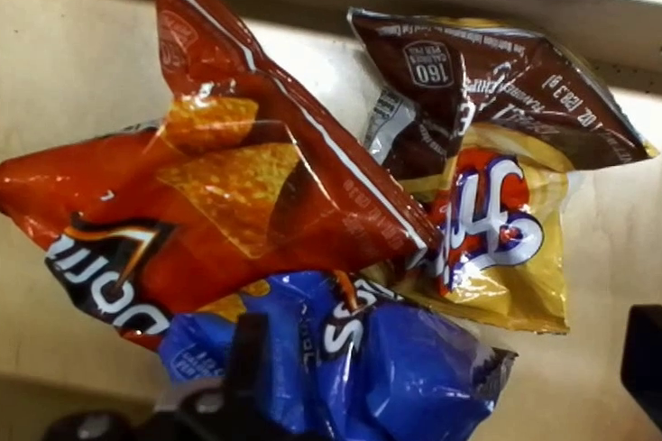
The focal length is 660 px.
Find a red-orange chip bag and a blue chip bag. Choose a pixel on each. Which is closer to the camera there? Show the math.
Red-orange chip bag: pixel (171, 210), depth ≈ 21.6 cm
Blue chip bag: pixel (384, 381), depth ≈ 18.5 cm
Comparison: 18.5 < 21.6
Closer to the camera: blue chip bag
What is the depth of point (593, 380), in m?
0.30
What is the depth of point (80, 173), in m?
0.22
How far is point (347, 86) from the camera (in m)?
0.28
